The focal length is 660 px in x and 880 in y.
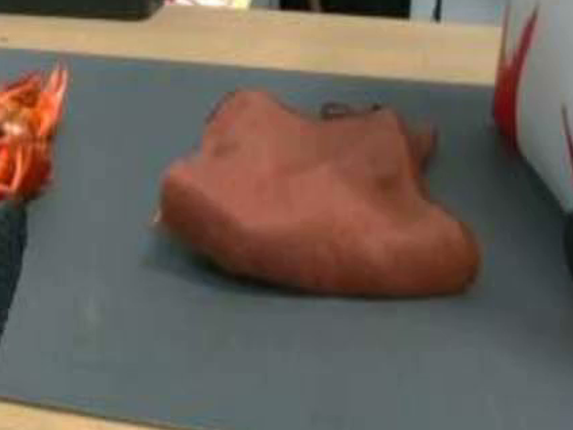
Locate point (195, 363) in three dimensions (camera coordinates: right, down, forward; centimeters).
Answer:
(-3.5, 4.2, 25.0)

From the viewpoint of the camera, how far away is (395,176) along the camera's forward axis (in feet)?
1.165

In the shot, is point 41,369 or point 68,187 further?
point 68,187

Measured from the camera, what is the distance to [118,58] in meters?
0.608

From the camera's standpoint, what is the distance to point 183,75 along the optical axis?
1.887ft

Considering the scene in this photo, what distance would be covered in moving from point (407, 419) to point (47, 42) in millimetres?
531

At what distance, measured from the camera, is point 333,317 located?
10.99 inches

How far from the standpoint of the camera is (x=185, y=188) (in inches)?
11.41

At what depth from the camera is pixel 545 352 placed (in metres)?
0.270

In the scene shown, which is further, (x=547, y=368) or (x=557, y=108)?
(x=557, y=108)

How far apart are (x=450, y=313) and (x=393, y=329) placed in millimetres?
30

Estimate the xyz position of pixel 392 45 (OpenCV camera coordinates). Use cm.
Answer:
(11.0, -13.5, 70.2)

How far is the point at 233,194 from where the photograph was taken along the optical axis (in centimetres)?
29.2

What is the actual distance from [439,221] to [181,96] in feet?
0.907

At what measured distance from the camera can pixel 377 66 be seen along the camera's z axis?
0.624 metres

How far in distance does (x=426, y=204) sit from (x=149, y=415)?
164mm

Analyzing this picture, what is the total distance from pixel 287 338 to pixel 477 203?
16.4cm

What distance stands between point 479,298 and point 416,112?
230mm

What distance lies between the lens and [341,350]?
0.261m

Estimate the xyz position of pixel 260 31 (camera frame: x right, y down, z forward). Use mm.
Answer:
(-31, -155, 737)

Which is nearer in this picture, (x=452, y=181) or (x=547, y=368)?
(x=547, y=368)
